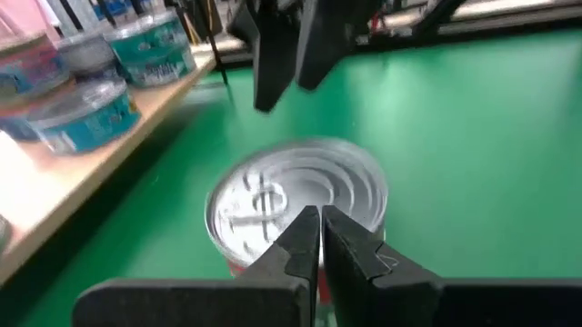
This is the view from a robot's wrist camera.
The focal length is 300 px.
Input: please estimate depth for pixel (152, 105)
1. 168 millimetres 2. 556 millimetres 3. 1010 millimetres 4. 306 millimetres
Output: 4. 306 millimetres
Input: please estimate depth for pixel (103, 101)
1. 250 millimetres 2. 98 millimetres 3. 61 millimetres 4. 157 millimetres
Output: 1. 250 millimetres
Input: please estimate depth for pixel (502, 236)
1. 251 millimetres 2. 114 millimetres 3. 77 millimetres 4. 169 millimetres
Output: 4. 169 millimetres
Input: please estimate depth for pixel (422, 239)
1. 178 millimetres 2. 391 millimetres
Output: 1. 178 millimetres
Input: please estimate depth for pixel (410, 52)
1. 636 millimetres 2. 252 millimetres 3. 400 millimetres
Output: 3. 400 millimetres
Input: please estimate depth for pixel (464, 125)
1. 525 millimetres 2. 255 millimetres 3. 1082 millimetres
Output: 2. 255 millimetres
